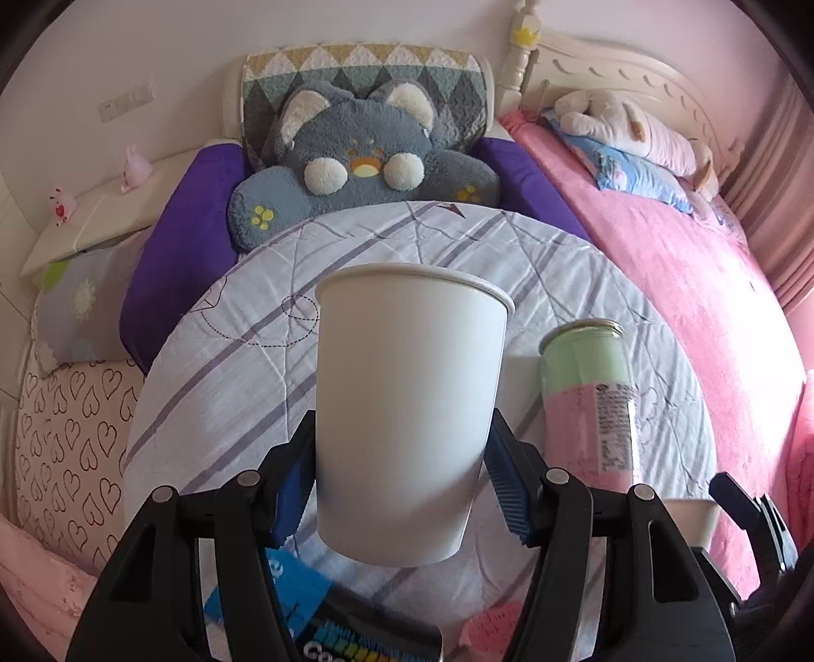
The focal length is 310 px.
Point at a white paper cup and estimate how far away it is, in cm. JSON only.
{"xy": [407, 408], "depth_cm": 8.3}
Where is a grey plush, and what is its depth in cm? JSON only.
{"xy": [356, 163], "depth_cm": 63.2}
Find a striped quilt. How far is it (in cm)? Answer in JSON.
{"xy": [244, 367], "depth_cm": 20.3}
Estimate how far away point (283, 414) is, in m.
0.191
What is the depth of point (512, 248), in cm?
28.8
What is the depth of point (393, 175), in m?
0.649
